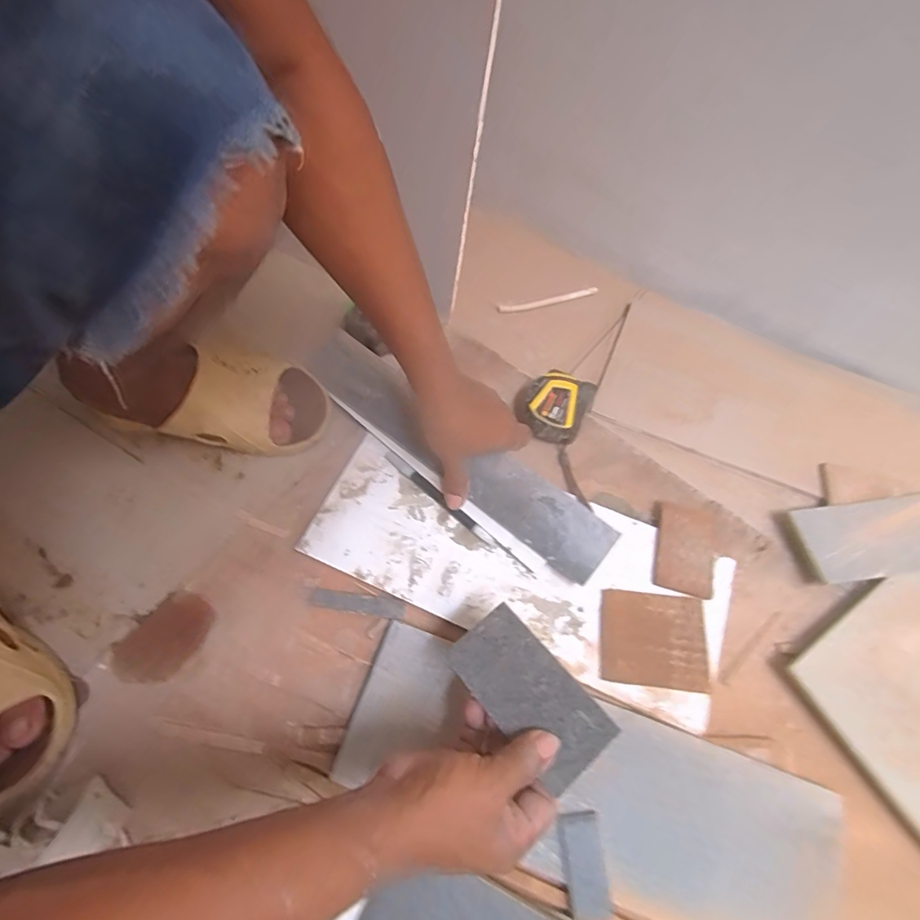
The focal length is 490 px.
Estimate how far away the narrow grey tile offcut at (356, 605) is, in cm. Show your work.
Endpoints: (309, 593), (405, 609)
Actual span ≈ 9.1 cm
Span in pixels = √((405 - 309)² + (609 - 593)²) = 97 px
Depth = focal length × actual span / span in pixels = 490 × 9.1 / 97 = 46.0 cm
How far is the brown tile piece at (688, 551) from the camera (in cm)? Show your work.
Endpoints: (691, 507), (687, 595)
Actual span ≈ 8.9 cm
Span in pixels = √((691 - 687)² + (595 - 507)²) = 88 px
Depth = focal length × actual span / span in pixels = 490 × 8.9 / 88 = 49.6 cm
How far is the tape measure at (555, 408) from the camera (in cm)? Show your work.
Endpoints: (517, 393), (584, 418)
Actual span ≈ 8.0 cm
Span in pixels = √((584 - 517)² + (418 - 393)²) = 72 px
Depth = focal length × actual span / span in pixels = 490 × 8.0 / 72 = 54.4 cm
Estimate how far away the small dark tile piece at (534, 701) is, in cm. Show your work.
Endpoints: (467, 631), (589, 766)
Actual span ≈ 13.3 cm
Span in pixels = √((589 - 467)² + (766 - 631)²) = 182 px
Depth = focal length × actual span / span in pixels = 490 × 13.3 / 182 = 35.8 cm
